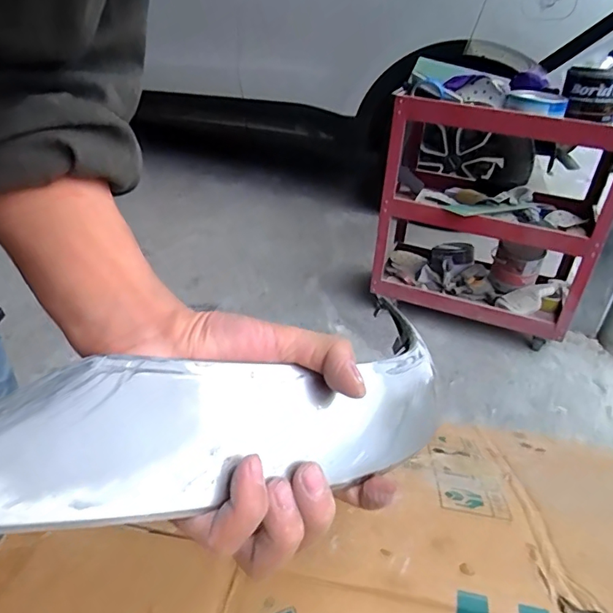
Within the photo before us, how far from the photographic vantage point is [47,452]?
0.616 feet

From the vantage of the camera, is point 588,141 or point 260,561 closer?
point 260,561

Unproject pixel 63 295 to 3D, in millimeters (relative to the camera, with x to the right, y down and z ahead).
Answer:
(-117, -5, 237)

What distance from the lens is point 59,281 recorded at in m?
0.239

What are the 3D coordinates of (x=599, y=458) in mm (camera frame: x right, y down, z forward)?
(350, 182, 573)

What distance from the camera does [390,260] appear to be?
1.885m

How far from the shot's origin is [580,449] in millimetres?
599

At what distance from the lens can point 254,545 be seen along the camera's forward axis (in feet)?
0.712

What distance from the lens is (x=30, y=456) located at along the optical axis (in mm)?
186

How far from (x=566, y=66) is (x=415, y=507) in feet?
4.963

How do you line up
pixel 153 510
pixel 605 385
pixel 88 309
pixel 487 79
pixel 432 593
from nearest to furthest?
pixel 153 510 < pixel 88 309 < pixel 432 593 < pixel 487 79 < pixel 605 385

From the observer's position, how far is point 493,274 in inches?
70.67

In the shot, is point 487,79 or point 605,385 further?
point 605,385

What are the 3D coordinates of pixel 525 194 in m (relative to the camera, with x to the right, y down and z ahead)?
(0.736, -0.376, 1.616)

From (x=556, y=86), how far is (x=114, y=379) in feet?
5.294

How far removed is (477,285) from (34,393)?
5.610ft

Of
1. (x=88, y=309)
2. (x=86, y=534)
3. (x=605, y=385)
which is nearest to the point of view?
(x=88, y=309)

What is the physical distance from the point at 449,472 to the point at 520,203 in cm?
138.1

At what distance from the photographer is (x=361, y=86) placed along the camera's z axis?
2.149 m

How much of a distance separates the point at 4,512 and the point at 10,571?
0.242 metres

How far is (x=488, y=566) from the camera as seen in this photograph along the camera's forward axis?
360mm

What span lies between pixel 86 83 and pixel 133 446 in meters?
0.211

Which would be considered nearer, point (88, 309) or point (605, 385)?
point (88, 309)
